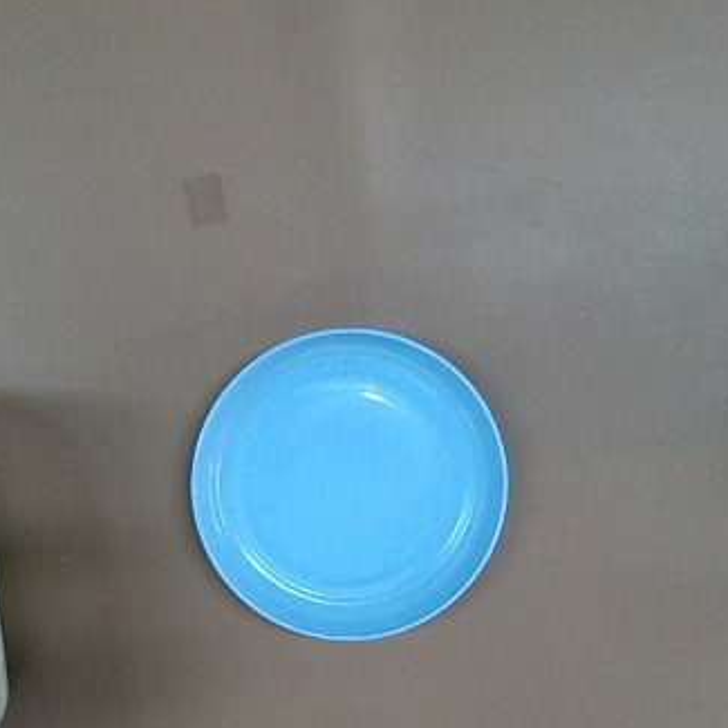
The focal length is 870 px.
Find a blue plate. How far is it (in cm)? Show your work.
Position in the image: (348, 476)
Opposite edges: (193, 484), (507, 484)
Apparent span = 507 - 193 = 314 px
Real span: about 19.8 cm
Distance from the camera = focal length * real span / apparent span = 870 * 19.8 / 314 = 54.9 cm
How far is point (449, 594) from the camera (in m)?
0.56
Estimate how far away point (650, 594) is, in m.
0.58
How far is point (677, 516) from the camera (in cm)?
56.8
